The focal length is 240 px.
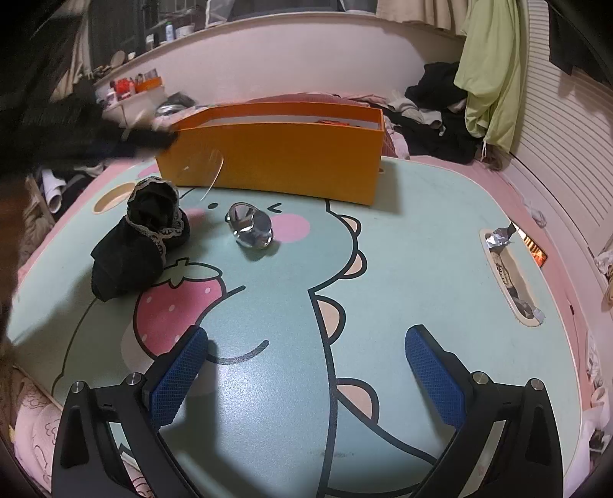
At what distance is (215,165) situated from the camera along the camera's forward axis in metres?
0.207

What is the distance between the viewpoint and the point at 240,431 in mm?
81

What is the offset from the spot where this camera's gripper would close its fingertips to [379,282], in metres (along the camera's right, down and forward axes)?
(0.044, -0.023, 0.011)

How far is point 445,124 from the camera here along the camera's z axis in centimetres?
80.8

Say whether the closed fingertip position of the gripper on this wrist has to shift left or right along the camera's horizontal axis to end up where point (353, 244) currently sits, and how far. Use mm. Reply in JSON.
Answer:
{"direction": "right", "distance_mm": 31}

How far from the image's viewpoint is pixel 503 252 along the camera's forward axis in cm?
15.9

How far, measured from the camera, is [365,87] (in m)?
1.013

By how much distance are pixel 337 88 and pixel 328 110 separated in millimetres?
1103

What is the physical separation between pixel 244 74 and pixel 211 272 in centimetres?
139.5

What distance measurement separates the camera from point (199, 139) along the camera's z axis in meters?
0.190

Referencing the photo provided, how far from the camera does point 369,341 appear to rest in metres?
0.113

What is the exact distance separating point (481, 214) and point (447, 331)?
0.159 metres

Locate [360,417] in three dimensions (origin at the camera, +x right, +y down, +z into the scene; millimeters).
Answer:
(24, 69, 86)

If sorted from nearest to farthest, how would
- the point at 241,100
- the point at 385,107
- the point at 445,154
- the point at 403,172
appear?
the point at 403,172 → the point at 445,154 → the point at 385,107 → the point at 241,100

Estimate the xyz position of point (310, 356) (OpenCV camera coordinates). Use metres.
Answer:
(0.002, 0.047, 0.108)

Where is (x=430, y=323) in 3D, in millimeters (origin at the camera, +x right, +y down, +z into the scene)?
(70, 36, 118)

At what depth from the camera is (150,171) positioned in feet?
0.932

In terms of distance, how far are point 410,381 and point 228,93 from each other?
1.536 metres

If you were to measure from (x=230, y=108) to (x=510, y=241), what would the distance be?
14.92 inches

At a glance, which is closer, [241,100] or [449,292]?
[449,292]

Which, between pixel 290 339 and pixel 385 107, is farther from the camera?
pixel 385 107

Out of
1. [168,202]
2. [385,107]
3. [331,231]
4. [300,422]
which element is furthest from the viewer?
[385,107]

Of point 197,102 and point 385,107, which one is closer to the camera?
point 385,107

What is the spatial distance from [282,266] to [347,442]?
0.108 m

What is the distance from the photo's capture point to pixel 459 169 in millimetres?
653

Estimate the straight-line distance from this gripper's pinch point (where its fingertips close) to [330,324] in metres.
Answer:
0.014

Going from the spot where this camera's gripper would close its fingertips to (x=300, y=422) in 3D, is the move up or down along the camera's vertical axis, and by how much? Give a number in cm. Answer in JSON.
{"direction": "down", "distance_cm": 3.4}
